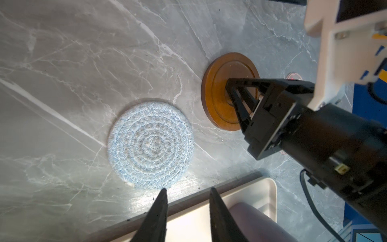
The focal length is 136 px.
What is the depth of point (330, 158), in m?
0.10
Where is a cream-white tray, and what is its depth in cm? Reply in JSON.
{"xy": [251, 188], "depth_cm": 24.9}
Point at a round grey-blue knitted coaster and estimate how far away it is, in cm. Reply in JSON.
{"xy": [150, 144], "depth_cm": 16.8}
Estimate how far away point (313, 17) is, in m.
0.11
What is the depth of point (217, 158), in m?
0.22
